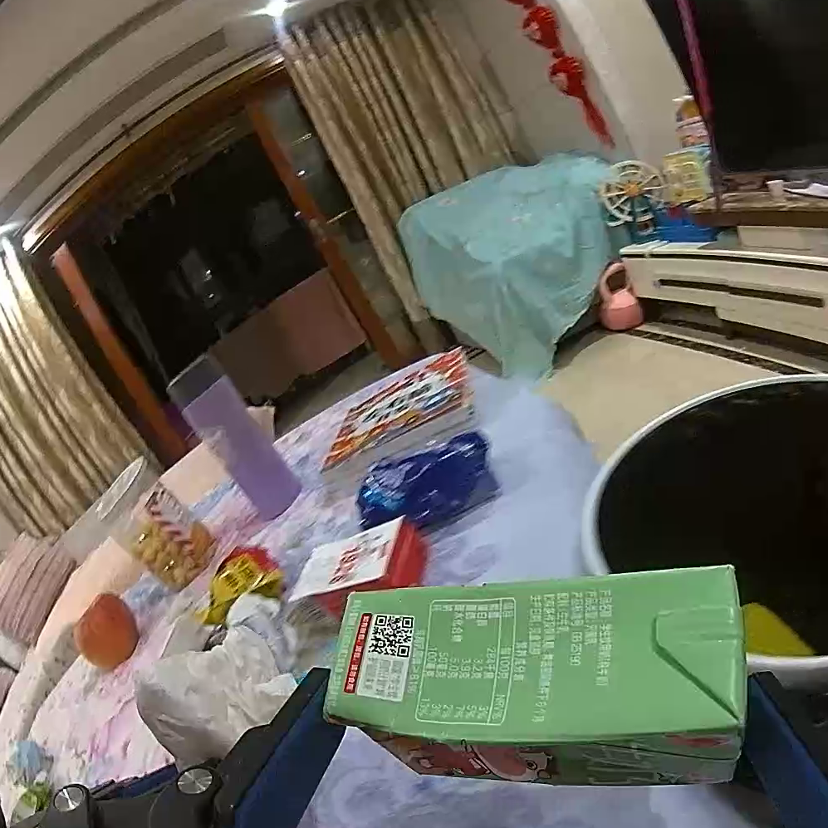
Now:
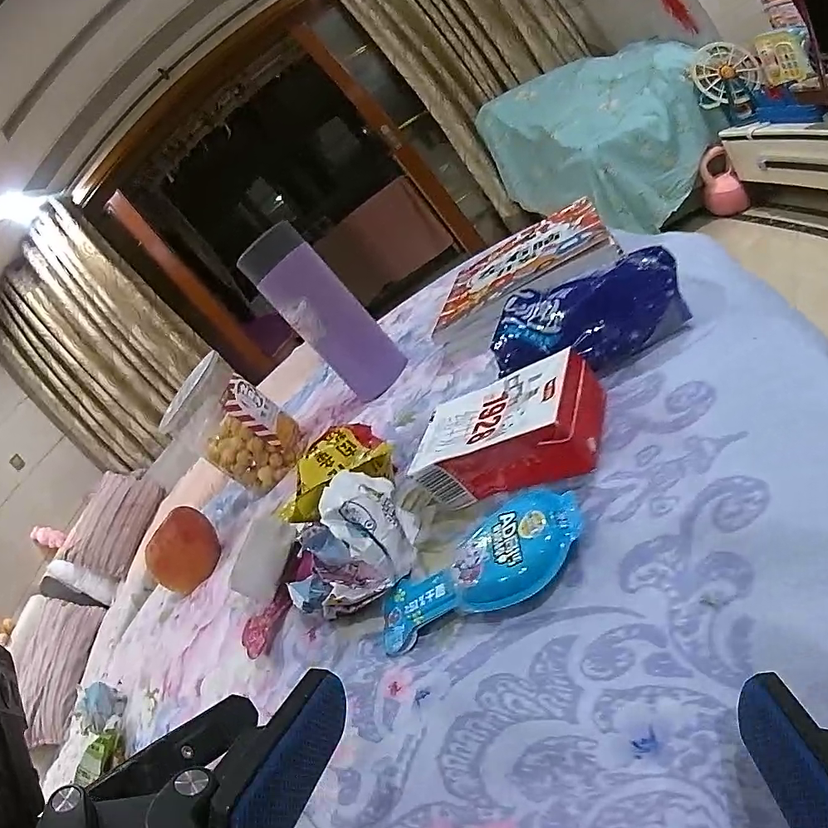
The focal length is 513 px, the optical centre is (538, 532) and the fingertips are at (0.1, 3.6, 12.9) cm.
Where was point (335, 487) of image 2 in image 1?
[239, 606]
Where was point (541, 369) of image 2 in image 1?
[383, 531]
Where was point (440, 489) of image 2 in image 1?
[312, 613]
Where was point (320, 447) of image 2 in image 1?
[228, 568]
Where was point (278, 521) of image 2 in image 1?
[195, 623]
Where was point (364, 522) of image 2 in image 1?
[258, 635]
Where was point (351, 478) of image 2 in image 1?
[251, 599]
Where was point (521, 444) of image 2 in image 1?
[363, 588]
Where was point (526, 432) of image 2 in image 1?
[366, 581]
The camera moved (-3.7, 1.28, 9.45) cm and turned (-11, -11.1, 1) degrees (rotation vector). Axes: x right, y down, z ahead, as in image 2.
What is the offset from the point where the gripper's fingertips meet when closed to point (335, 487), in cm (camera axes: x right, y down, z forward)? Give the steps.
Same point in image 1: (239, 606)
Lens distortion: too large to triangulate
Depth by eye ≈ 22.6 cm
Right of the camera ≈ -9.5 cm
Down from the camera ≈ -2.1 cm
Offset = (right, down, depth) − fingertips = (-9.5, -2.1, 22.6) − (0.1, 3.6, 12.9) = (-9.6, -5.7, 9.7) cm
Is that point where the fingertips would close? no
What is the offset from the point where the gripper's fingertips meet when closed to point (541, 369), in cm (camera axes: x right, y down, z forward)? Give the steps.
Same point in image 1: (383, 531)
Lens distortion: too large to triangulate
Depth by eye ≈ 21.6 cm
Right of the camera ≈ 0.1 cm
Down from the camera ≈ -7.1 cm
Offset = (right, down, depth) − fingertips = (0.1, -7.1, 21.6) − (0.1, 3.6, 12.9) = (0.0, -10.7, 8.7) cm
Is that point where the fingertips would close? no
